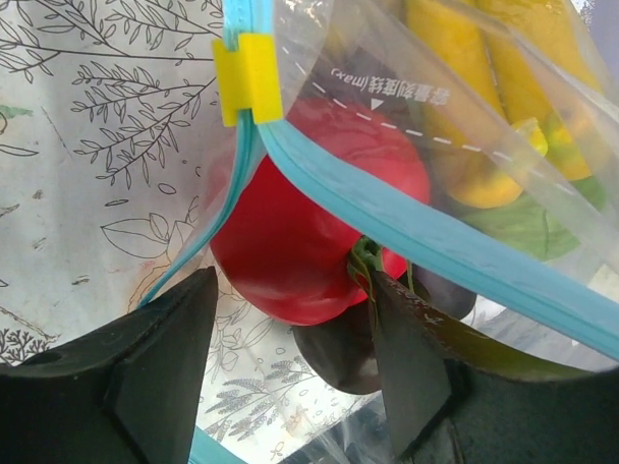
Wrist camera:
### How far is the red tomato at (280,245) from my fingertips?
Around 14 mm

